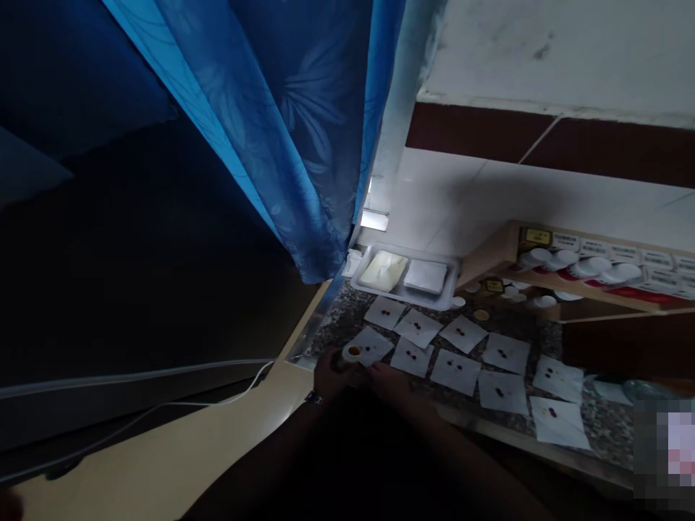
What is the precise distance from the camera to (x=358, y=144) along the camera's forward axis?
30.1 centimetres

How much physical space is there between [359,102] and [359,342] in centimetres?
61.8

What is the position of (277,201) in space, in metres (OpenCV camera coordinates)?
(-0.135, -0.150, 0.442)

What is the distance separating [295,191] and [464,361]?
0.65 metres

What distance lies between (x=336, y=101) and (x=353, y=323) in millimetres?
593

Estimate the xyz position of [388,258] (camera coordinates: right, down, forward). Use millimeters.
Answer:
(115, -6, 644)

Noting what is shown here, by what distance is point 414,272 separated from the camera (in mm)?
647

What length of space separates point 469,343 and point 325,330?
14.61 inches

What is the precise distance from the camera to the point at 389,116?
375mm

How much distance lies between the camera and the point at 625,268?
362 mm

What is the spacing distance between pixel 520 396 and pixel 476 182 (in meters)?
0.63

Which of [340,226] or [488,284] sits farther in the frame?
[488,284]

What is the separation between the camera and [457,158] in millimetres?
341

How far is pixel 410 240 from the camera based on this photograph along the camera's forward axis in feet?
2.10

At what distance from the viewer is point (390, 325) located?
61.5 cm

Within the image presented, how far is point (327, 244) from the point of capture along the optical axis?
71.9 centimetres

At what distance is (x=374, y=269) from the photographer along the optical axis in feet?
2.05

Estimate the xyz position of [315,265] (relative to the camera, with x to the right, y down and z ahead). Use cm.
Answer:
(-11.1, 2.4, 80.7)

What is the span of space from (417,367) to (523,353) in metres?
0.27

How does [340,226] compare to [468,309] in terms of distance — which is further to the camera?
[468,309]
